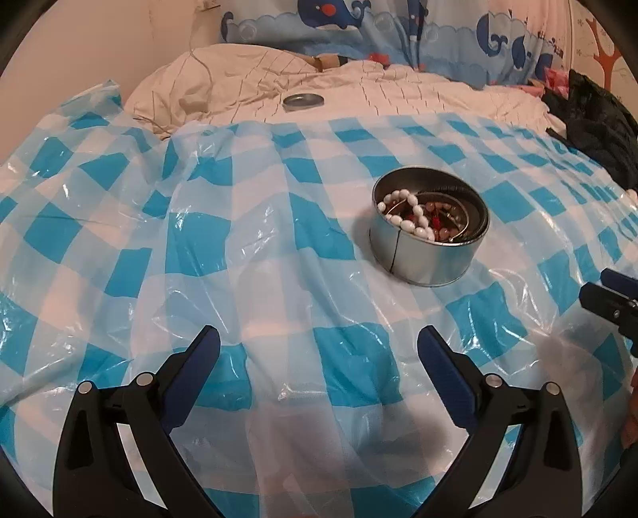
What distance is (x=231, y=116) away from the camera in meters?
0.487

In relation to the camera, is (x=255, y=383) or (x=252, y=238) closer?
(x=255, y=383)

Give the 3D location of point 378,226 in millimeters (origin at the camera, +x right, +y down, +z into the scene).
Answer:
(46, -25, 179)

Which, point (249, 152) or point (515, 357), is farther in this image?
point (249, 152)

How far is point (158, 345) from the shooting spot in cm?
14.0

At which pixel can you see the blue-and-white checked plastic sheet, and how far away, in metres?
(223,255), 0.174 metres

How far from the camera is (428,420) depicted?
0.111 meters

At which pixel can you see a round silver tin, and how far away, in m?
[429, 250], 0.150 m

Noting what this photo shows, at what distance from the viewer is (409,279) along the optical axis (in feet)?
0.590

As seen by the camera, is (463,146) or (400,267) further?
(463,146)

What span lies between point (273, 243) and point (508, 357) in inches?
7.59

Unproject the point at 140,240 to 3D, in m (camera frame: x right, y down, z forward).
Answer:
(-0.182, -0.019, 0.205)

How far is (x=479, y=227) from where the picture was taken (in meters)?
0.156

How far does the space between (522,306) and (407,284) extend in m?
0.101

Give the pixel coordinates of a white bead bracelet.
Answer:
[403,217]

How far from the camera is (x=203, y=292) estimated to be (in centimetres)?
16.2

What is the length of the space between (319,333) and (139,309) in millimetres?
136

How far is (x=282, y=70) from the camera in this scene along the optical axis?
0.656 meters

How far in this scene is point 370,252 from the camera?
19.5cm

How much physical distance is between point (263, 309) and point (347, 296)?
0.058 metres
